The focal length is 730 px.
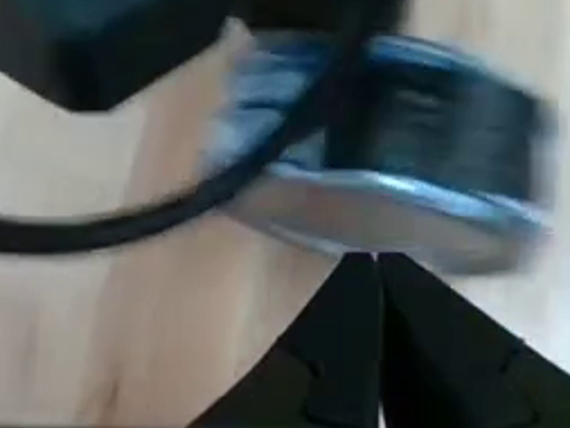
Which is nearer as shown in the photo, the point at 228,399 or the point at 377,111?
the point at 228,399

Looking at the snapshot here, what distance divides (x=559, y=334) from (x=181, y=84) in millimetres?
140

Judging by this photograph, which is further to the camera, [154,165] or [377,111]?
[154,165]

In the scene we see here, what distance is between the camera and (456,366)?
0.232 ft

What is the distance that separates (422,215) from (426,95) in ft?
0.081

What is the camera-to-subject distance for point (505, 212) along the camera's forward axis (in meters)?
0.150

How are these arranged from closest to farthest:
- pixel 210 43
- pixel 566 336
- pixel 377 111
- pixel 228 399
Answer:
pixel 228 399
pixel 210 43
pixel 377 111
pixel 566 336

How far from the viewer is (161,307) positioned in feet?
0.723

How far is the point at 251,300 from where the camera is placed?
8.68 inches

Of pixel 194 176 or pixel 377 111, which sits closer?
pixel 377 111

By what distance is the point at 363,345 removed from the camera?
7.6 centimetres

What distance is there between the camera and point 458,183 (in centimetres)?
14.6

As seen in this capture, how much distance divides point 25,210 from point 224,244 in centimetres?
6.2

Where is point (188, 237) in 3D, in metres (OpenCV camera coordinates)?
(-0.029, 0.007, 0.225)

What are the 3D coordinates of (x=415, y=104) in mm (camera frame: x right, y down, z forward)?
(27, -23, 150)

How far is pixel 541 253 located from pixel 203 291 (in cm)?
10.2

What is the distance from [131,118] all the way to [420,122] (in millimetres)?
117

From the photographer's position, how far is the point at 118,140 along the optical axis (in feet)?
0.768

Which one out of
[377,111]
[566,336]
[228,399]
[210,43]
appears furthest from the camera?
[566,336]

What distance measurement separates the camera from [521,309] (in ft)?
0.713

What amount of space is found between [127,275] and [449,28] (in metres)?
0.132

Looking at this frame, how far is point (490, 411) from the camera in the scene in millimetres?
62

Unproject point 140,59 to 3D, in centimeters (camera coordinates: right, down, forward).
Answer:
(-2.0, -2.2, 10.3)
